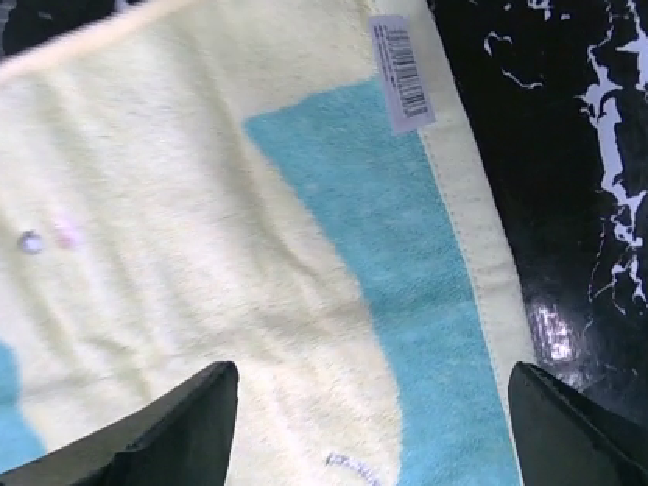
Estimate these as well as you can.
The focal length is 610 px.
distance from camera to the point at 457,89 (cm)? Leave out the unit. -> 20.0
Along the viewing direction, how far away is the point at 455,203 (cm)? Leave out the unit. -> 21.0
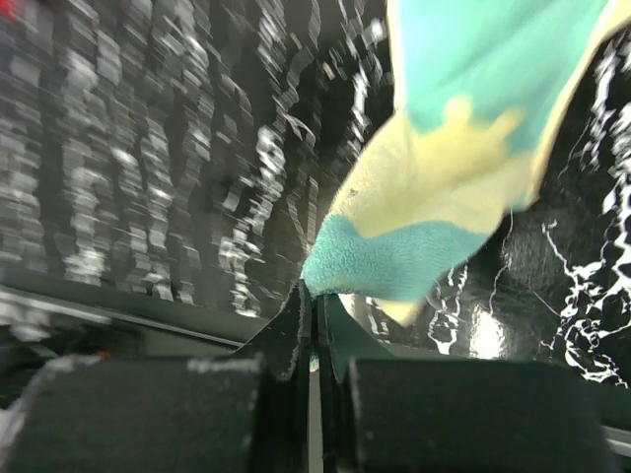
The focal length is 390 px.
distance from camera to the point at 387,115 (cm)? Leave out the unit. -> 35.2
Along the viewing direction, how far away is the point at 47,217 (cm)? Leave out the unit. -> 57.0
